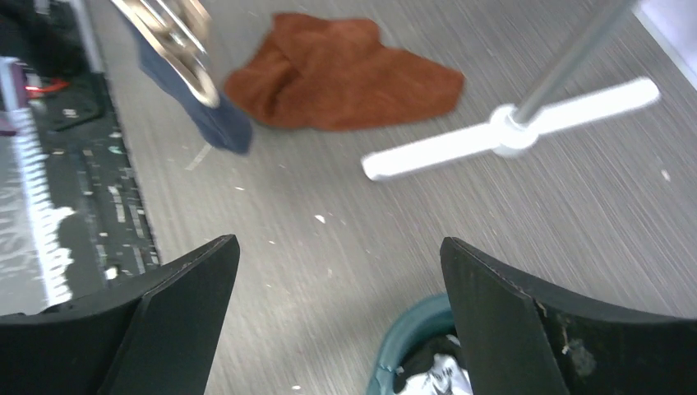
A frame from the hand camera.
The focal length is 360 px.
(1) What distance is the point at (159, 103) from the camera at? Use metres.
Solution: 0.470 metres
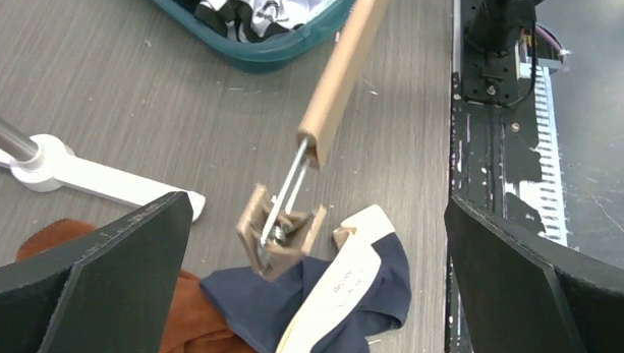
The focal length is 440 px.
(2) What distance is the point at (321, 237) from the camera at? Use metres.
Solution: 0.473 metres
